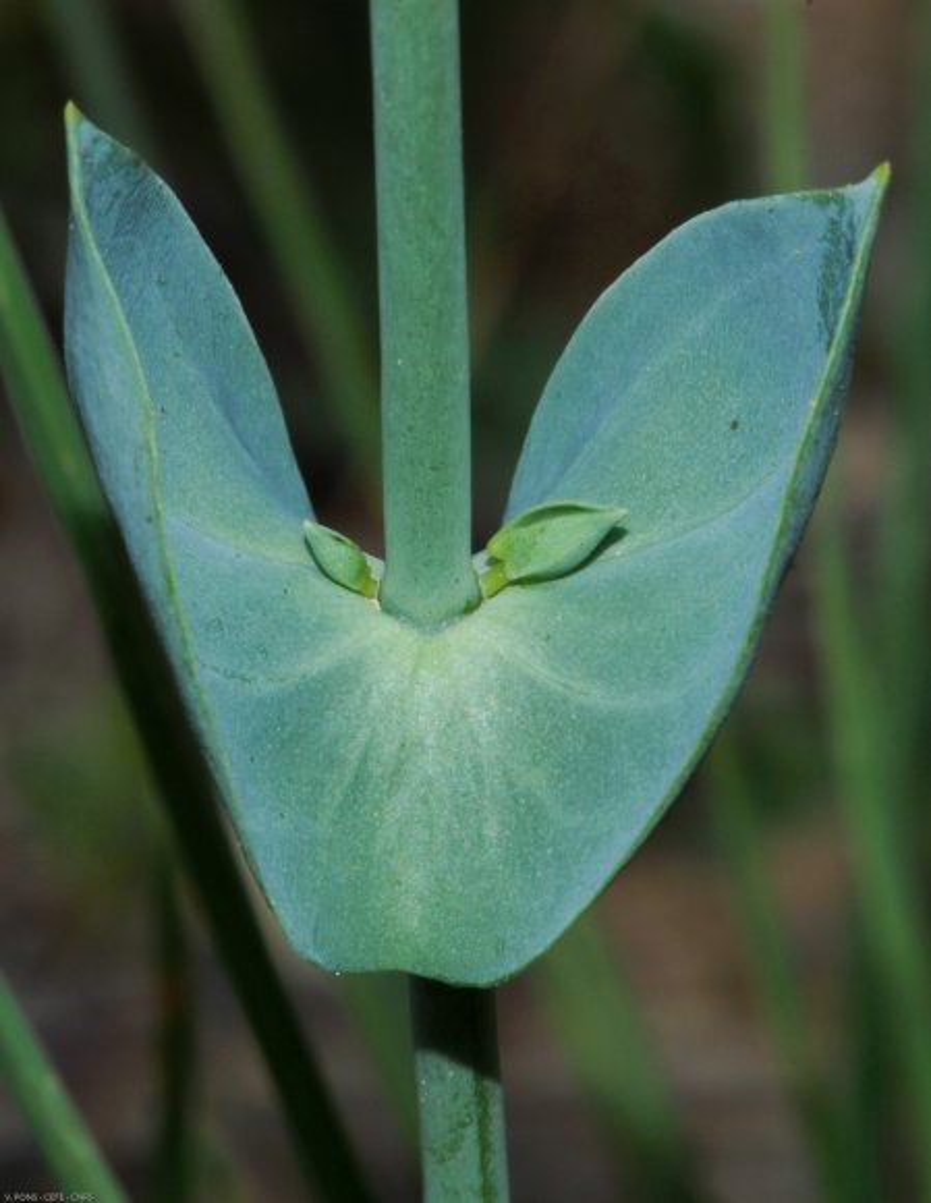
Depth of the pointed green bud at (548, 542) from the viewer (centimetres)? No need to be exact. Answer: Somewhere near 13 centimeters.
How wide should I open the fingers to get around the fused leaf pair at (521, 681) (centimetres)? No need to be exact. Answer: 4 centimeters
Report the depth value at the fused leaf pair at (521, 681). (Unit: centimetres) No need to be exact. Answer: Looks like 13 centimeters.
